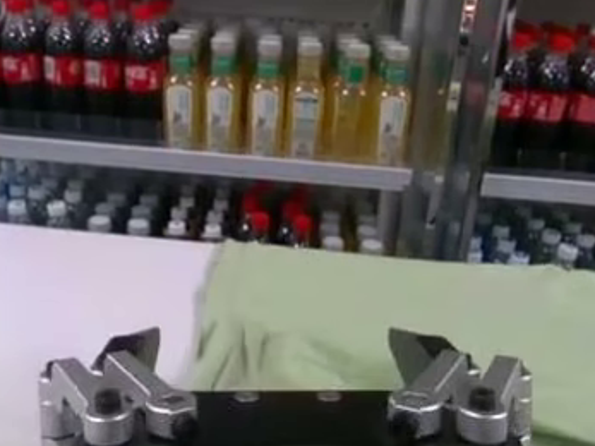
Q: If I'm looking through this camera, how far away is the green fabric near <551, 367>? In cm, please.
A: 37.3 cm
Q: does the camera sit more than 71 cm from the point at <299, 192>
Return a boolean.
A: true
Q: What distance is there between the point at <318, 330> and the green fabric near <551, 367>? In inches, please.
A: 5.8 in
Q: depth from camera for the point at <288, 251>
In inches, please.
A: 18.6 in
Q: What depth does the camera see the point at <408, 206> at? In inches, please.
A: 39.5 in
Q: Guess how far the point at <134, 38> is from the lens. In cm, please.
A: 91.2 cm
